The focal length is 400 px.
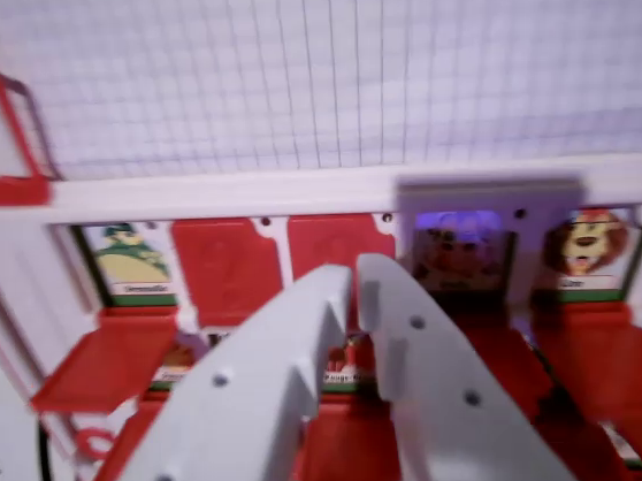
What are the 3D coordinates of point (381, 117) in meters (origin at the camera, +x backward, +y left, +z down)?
(-0.090, -0.014, -0.028)

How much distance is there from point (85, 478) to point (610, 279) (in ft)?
0.685

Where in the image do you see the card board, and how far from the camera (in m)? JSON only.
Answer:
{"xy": [321, 195], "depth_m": 0.097}

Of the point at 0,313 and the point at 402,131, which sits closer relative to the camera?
the point at 402,131

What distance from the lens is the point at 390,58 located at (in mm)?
83

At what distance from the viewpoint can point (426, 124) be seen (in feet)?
0.294

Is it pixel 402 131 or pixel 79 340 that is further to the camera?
pixel 79 340

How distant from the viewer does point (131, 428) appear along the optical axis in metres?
0.136

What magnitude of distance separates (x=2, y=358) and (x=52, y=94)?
9.6 cm

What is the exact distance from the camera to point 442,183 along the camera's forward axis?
0.313 feet

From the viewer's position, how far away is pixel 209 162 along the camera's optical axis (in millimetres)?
99

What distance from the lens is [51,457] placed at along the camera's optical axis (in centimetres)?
17.1

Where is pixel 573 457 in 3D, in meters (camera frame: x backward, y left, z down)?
(-0.117, -0.071, 0.061)

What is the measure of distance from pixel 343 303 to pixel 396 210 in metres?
0.033

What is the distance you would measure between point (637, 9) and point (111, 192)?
122 mm

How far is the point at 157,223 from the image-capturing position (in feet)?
0.345

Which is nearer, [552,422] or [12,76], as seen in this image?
[12,76]

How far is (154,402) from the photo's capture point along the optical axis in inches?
5.71
